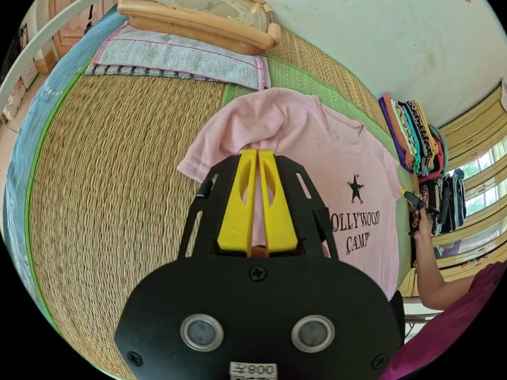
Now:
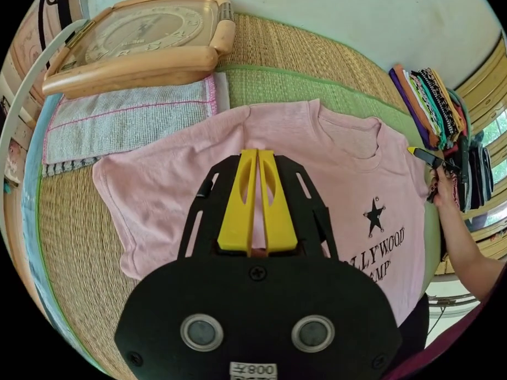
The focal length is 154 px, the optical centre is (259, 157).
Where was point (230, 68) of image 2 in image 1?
[269, 57]
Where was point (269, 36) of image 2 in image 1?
[294, 45]
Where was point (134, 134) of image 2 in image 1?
[208, 66]
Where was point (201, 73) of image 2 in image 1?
[257, 50]
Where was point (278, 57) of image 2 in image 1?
[299, 61]
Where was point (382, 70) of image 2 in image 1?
[373, 96]
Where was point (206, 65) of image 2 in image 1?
[266, 45]
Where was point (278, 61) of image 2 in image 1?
[299, 64]
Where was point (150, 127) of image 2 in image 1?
[221, 66]
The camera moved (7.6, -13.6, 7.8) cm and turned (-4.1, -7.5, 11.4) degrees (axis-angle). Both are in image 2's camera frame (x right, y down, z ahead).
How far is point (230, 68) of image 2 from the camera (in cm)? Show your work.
In image 1: (269, 57)
Lens distortion: too large to triangulate
Estimated depth ≈ 28.5 cm
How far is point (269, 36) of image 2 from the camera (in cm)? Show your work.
In image 1: (294, 45)
Lens distortion: too large to triangulate
Estimated depth ≈ 37.5 cm
